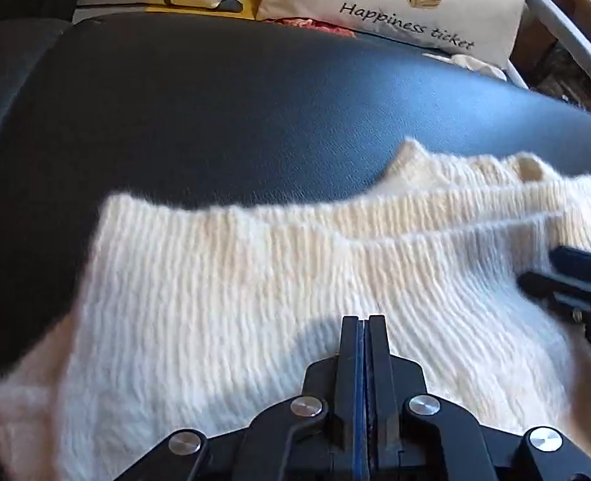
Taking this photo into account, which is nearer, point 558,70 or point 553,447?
point 553,447

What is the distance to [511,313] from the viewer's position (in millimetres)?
146

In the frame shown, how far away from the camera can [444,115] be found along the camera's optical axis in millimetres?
237

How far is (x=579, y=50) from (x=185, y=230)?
74.9 centimetres

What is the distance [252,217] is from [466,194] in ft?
0.341

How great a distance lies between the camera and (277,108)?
20.7 centimetres

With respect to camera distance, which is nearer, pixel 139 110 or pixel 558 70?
pixel 139 110

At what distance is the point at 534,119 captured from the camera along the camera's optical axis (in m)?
0.268

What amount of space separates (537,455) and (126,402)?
107 mm

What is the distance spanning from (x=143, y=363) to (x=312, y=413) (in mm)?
61

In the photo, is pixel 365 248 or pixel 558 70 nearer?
pixel 365 248

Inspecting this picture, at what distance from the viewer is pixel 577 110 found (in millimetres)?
309

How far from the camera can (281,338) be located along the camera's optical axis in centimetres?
12.5

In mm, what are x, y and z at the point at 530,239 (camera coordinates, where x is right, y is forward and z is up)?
(116, 168, 0)

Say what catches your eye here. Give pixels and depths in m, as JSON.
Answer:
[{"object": "black table", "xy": [238, 109], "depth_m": 0.200}]

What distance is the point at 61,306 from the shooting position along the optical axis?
5.18 inches

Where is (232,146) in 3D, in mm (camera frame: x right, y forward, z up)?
(-32, 187, 46)

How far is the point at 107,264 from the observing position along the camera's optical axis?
0.125m
